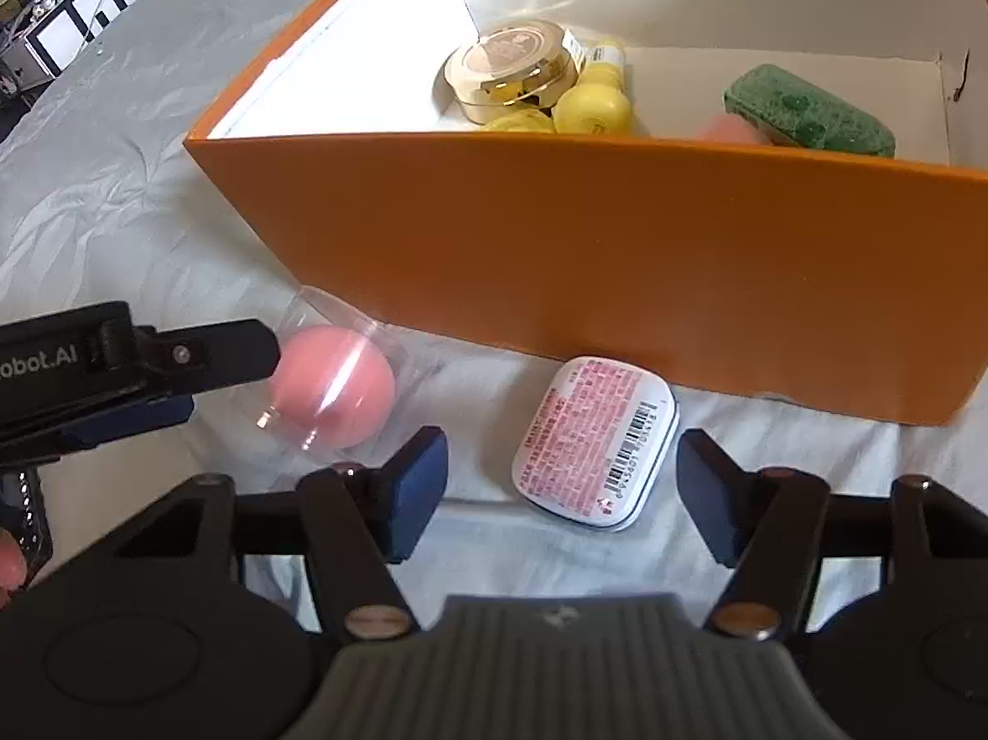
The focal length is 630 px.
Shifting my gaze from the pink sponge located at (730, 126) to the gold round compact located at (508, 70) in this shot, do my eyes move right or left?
left
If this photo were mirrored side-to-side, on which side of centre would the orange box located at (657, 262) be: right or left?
left
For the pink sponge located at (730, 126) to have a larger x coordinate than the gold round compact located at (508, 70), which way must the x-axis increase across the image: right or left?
right
